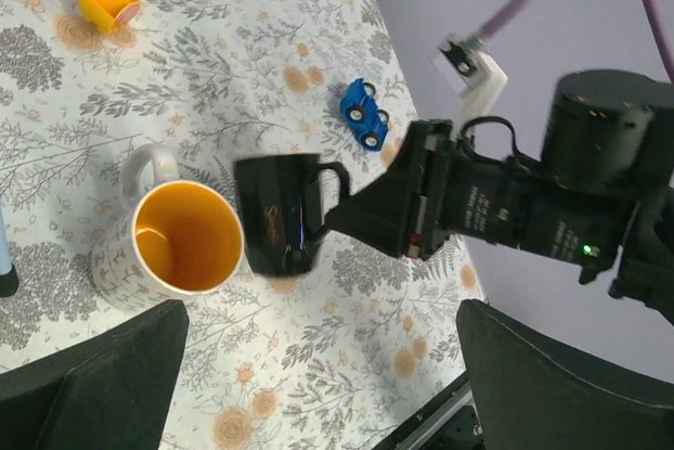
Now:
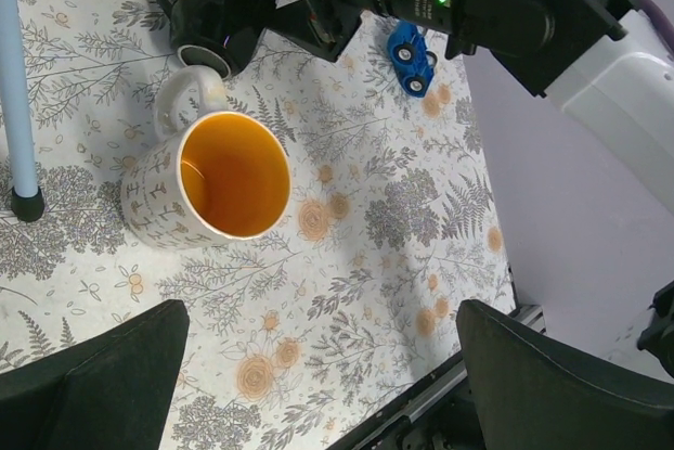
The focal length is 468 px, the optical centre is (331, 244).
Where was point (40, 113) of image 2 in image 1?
[15, 198]
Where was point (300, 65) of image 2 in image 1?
[258, 133]
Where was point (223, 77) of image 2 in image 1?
[183, 151]
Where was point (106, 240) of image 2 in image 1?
[79, 307]
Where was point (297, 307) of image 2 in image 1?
[271, 357]
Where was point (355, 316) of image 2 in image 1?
[331, 362]
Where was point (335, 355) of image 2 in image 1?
[313, 402]
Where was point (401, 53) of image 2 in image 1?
[353, 114]
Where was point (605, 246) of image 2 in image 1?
[574, 273]
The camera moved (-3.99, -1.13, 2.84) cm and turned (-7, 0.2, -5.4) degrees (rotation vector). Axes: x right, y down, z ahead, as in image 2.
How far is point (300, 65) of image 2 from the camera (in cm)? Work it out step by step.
Match in image 1: (258, 133)
Lens distortion: small
Corrected for the turn = (258, 133) rotated by (7, -0.2, 5.4) degrees = (267, 64)
Disparity in x = 267 - 300 = -33 px
Pixels from centre = 267 - 331 = -64 px
Depth = (focal length * move right - pixels from centre * move ahead) / disparity = (468 * (-3.99) - (-64) * 2.84) / (-33) = (-1867.32 - (-181.76)) / (-33) = -1685.56 / (-33) = 51.1 cm
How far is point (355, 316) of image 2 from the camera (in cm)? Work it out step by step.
Match in image 1: (331, 362)
Lens distortion: small
Corrected for the turn = (331, 362) rotated by (7, -0.2, 5.4) degrees = (321, 302)
Disparity in x = 321 - 355 = -34 px
Pixels from centre = 321 - 331 = -10 px
Depth = (focal length * move right - pixels from centre * move ahead) / disparity = (468 * (-3.99) - (-10) * 2.84) / (-34) = (-1867.32 - (-28.4)) / (-34) = -1838.92 / (-34) = 54.1 cm
